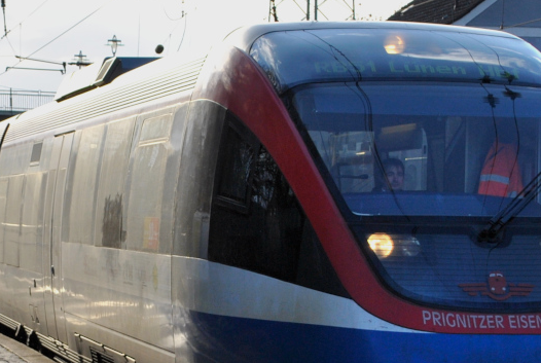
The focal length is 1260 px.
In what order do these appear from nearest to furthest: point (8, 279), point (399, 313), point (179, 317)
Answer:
point (399, 313)
point (179, 317)
point (8, 279)

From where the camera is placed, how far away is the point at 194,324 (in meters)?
8.40

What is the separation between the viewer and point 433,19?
4601cm

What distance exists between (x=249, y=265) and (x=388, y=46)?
1778 millimetres

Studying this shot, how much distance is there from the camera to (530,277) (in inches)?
292

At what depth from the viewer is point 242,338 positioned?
7796mm

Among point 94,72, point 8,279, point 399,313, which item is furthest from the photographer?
point 8,279

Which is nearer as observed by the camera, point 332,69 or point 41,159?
point 332,69

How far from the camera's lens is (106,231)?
11023mm

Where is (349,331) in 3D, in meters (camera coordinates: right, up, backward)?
(0.43, -0.83, -7.03)

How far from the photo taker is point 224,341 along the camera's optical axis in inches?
314

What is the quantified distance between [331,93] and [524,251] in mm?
1503

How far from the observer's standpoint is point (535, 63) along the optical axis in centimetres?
866

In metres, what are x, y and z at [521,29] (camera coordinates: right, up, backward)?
(8.45, 5.15, -44.12)

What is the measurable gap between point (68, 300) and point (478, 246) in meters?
6.22

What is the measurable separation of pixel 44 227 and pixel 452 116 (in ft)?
23.2

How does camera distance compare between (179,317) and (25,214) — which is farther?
(25,214)

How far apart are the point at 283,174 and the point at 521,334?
1.65 meters

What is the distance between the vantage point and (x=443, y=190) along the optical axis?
762cm

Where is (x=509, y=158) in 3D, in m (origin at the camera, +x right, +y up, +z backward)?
(1.45, 0.14, -7.90)

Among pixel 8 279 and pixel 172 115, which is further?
pixel 8 279

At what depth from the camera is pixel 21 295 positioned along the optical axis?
1552cm

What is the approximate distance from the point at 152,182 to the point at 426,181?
107 inches
